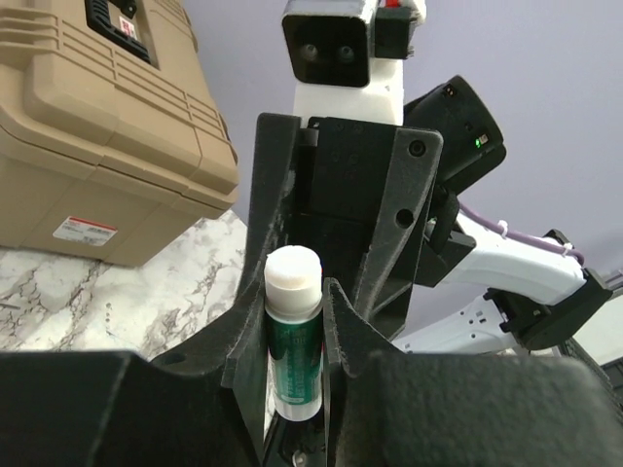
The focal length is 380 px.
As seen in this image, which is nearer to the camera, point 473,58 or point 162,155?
point 162,155

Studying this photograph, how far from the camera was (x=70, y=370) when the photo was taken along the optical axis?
0.105ft

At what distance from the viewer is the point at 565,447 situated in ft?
0.093

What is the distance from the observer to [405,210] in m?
0.171

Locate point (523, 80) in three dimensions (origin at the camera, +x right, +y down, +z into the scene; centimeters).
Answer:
(34.5, -26.2, 62.6)

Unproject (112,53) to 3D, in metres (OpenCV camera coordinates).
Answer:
(-0.197, -0.179, 0.367)

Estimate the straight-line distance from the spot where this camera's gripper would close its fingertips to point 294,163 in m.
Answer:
0.069

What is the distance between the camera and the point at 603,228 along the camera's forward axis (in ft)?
2.284

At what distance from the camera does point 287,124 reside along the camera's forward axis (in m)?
0.186

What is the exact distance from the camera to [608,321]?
2420mm

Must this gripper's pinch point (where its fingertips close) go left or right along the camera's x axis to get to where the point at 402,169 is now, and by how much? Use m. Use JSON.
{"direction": "right", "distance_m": 0.046}

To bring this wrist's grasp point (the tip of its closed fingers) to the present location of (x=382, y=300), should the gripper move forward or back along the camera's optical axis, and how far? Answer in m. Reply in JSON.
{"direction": "forward", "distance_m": 0.027}

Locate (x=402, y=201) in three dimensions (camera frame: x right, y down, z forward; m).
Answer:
(0.039, -0.016, 0.170)

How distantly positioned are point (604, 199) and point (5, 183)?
33.86 inches

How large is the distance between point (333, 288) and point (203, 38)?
728 millimetres

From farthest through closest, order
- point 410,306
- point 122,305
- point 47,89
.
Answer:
point 410,306 > point 122,305 > point 47,89

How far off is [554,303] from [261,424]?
1.399 feet

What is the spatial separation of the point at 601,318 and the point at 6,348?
2991 millimetres

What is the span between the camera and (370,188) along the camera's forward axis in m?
0.193

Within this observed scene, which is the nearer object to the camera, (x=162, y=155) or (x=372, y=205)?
(x=372, y=205)

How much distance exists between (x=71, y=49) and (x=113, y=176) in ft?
0.367

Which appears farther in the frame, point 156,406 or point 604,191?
point 604,191

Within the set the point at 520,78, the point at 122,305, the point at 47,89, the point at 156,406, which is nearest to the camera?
the point at 156,406

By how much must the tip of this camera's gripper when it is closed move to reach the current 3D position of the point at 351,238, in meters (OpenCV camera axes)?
(0.026, -0.018, 0.052)

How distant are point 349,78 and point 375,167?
0.048 m

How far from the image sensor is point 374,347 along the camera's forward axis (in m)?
0.081

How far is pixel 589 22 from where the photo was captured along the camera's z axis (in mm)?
578
